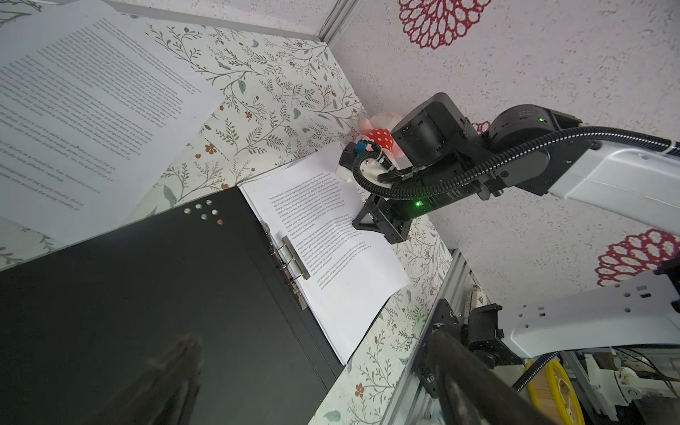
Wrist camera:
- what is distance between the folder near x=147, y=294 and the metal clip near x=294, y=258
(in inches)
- 6.9 inches
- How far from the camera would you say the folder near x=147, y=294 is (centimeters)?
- 25.5 centimeters
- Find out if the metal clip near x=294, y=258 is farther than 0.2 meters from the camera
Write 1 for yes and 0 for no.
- 1
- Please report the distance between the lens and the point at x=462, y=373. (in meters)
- 0.077 meters
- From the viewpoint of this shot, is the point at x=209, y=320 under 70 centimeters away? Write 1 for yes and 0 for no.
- 1
